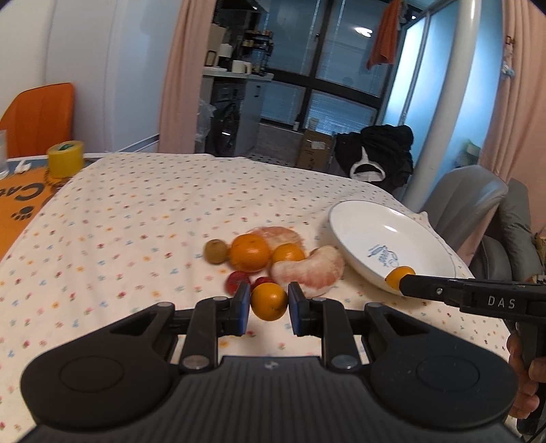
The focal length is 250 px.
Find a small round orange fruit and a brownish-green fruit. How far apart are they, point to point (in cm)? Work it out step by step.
Small round orange fruit: at (249, 253), depth ≈ 25.2 cm
Brownish-green fruit: at (215, 253), depth ≈ 26.1 cm
Difference across the image ≈ 3.7 cm
Depth difference = 26.1 - 25.2 = 0.9 cm
Distance = sqrt(difference across the image^2 + depth difference^2) = sqrt(3.7^2 + 0.9^2) = 3.8 cm
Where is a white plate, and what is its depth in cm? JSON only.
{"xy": [378, 240], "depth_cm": 36.9}
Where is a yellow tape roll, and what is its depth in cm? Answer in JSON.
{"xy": [65, 157], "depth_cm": 33.3}
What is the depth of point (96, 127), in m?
0.751
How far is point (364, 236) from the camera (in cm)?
36.6
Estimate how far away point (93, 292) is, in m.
0.193
